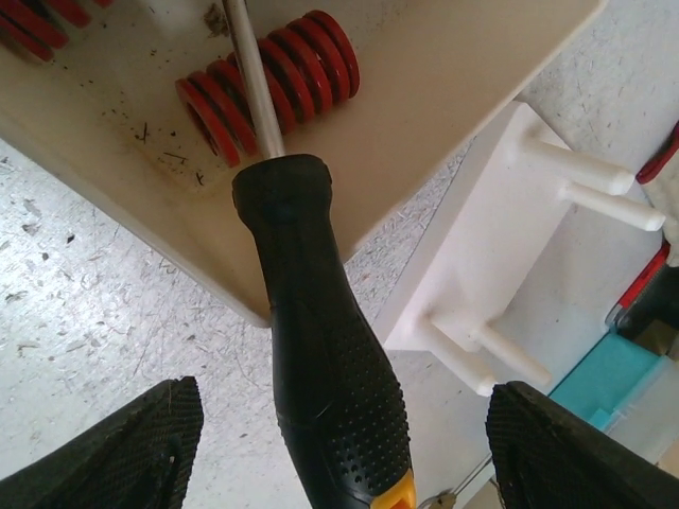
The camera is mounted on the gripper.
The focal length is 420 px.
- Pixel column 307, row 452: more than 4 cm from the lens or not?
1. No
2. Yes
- 2. Yes
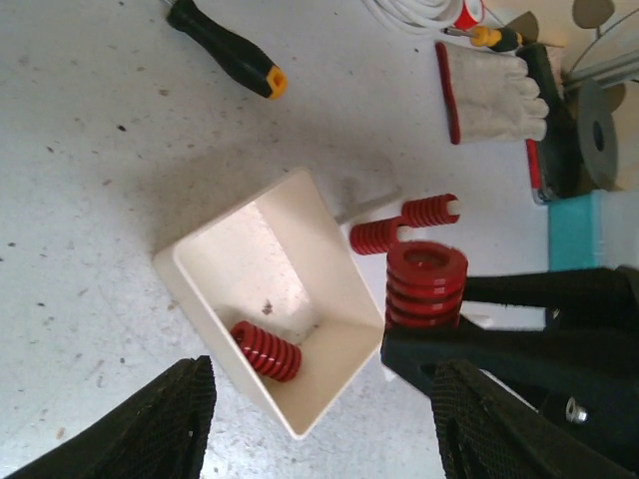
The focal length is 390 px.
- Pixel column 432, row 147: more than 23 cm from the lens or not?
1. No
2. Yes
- 2. Yes
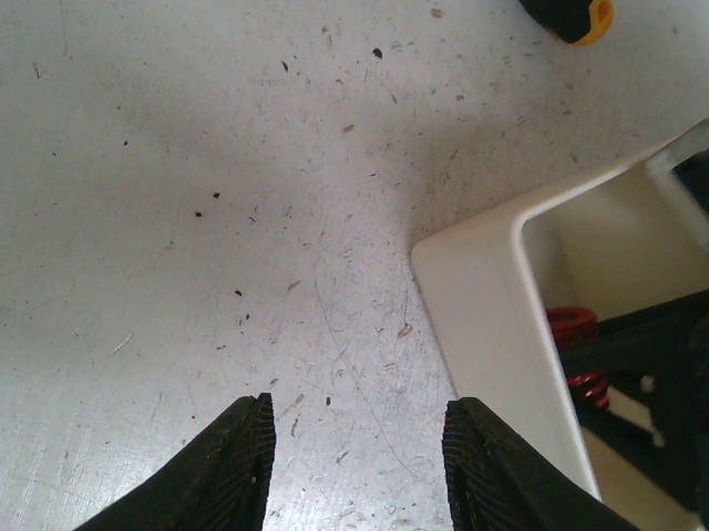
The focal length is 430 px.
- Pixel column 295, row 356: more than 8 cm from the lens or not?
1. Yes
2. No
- 1. Yes
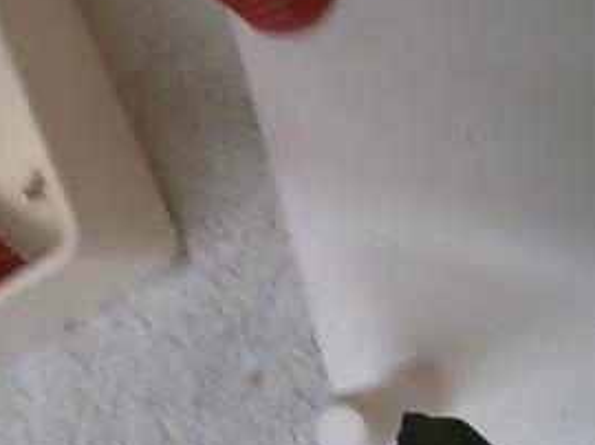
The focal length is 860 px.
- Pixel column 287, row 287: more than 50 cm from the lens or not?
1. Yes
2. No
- 2. No
